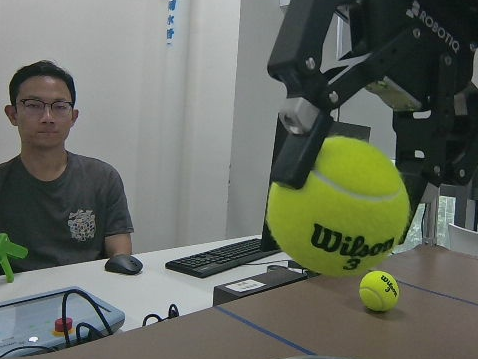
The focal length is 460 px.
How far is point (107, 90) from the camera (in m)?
2.420
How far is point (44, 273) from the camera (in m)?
1.197
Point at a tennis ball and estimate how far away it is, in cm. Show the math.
Location: (338, 224)
Endpoints: (289, 253), (394, 166)
Apparent span = √((394 - 289)² + (253 - 166)²) = 136 px
Actual span ≈ 6.3 cm
Distance from the camera = focal length × actual span / apparent span = 460 × 6.3 / 136 = 21.3 cm
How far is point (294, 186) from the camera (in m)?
0.202
